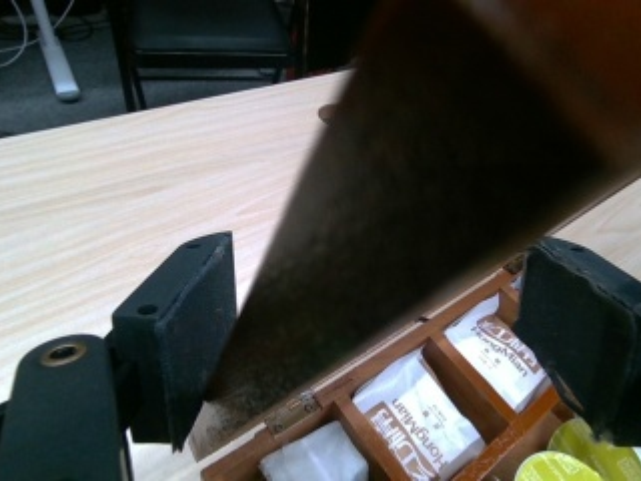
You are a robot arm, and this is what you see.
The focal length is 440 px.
how far away is the point at column 371, row 449 from the camera in this shot
Use a full sentence.
In this image, the depth of the point at column 371, row 449 is roughly 0.185 m.
Work out how far the point at column 389, row 429 is from the point at column 323, row 409. Use a full sentence.
In the real scene, the point at column 389, row 429 and the point at column 323, row 409 are separated by 0.036 m, point to point.
At what distance from the camera does the point at column 323, row 409 appear? Use a full sentence.
The point at column 323, row 409 has a depth from the camera of 0.196 m.
Estimate the distance from the camera to the point at column 145, row 193. Use a full sentence.
The point at column 145, row 193 lies at roughly 0.348 m from the camera.
